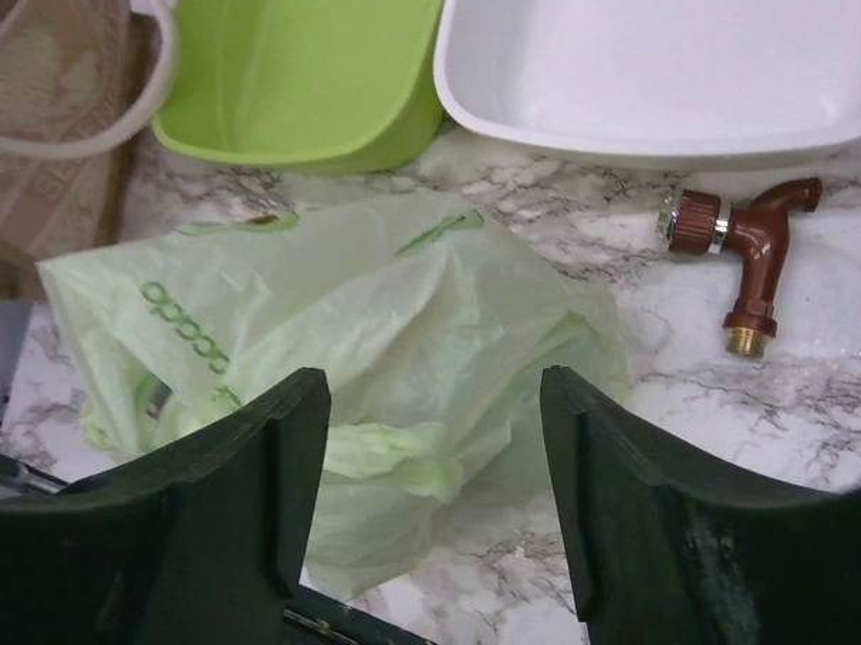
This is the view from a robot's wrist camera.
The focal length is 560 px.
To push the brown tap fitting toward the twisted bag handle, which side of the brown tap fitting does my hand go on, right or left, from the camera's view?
right

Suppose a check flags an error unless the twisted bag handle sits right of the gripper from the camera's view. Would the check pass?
no

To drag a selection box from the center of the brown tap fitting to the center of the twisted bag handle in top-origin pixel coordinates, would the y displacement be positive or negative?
negative

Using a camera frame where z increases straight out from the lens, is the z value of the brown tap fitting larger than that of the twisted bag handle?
no

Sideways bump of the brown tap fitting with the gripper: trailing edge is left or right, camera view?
left

